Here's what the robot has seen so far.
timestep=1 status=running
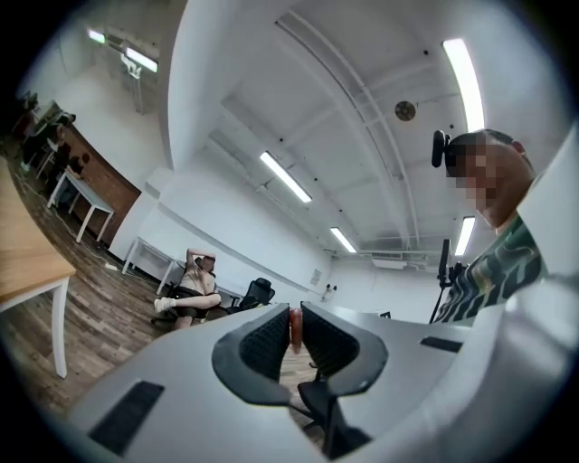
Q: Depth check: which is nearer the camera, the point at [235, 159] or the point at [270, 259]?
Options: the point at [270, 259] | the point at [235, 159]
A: the point at [235, 159]
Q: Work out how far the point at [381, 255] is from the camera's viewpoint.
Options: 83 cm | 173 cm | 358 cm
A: 358 cm
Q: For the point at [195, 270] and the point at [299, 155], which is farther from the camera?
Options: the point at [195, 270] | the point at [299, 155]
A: the point at [299, 155]
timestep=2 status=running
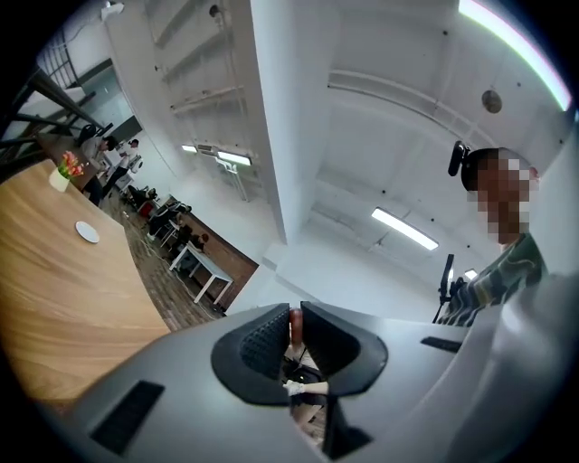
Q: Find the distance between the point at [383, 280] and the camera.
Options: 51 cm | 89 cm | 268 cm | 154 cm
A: 268 cm
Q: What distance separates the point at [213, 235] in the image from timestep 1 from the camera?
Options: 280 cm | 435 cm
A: 280 cm
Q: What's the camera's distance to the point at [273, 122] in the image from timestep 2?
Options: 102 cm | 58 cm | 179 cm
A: 102 cm
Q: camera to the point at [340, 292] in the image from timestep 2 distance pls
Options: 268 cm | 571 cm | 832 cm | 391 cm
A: 268 cm
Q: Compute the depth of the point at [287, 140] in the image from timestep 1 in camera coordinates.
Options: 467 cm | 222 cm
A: 222 cm
